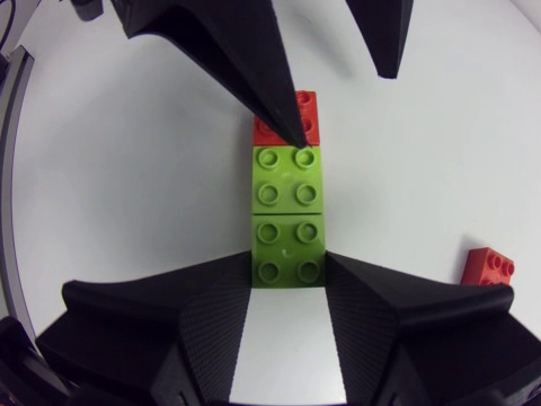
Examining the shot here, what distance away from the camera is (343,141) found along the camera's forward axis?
14.6cm

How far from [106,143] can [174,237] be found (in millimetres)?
88

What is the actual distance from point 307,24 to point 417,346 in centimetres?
21.8

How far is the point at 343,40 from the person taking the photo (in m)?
0.165

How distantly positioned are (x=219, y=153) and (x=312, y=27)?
0.130 meters

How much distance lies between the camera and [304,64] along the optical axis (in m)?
0.159

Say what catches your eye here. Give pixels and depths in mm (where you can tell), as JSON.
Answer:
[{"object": "white counter", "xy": [111, 203], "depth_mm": 142}, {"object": "red brick", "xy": [304, 113]}]

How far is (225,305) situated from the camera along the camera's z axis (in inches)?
2.77

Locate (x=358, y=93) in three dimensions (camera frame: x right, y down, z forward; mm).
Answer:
(58, -73, 153)

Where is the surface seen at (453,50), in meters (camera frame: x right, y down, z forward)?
(0.172, -0.145, 0.166)

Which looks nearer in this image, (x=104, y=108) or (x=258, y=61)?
(x=258, y=61)

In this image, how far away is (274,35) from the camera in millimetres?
58

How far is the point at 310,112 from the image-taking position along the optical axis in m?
0.116

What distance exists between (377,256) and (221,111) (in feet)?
0.416

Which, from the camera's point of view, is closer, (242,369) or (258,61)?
(258,61)

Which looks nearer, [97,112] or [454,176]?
[454,176]

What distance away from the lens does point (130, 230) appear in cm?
13.8

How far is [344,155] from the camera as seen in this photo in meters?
0.144
